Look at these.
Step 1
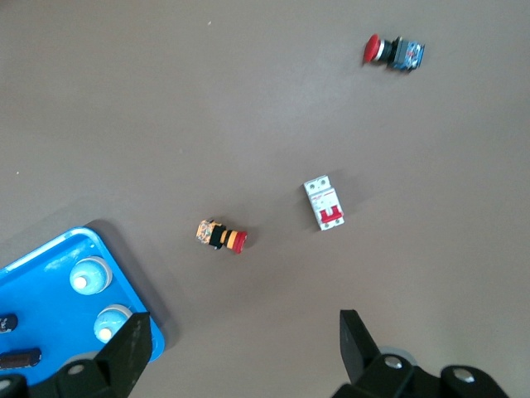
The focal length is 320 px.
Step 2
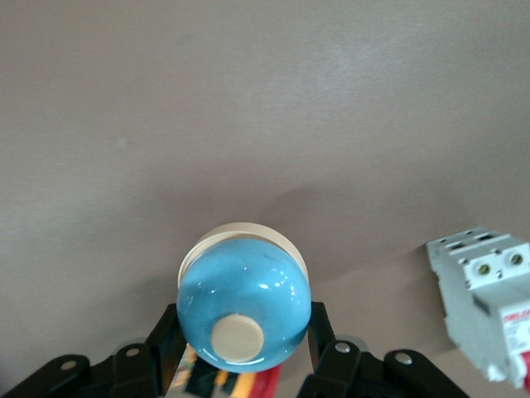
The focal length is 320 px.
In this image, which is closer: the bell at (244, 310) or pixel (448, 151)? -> the bell at (244, 310)
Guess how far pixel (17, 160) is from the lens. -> 20.1 cm
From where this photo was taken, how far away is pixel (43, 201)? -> 20.5 cm
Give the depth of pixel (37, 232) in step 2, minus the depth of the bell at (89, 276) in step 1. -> -30.8 cm
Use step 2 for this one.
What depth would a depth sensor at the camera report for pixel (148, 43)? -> 18.8 cm
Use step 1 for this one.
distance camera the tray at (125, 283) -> 52.9 cm
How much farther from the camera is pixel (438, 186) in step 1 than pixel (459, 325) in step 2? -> 32.6 cm
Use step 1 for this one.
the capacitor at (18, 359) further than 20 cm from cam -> yes
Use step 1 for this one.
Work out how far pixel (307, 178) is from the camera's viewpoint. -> 52.3 cm
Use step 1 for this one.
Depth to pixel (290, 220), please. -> 53.5 cm
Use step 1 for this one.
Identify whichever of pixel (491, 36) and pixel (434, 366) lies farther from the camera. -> pixel (434, 366)
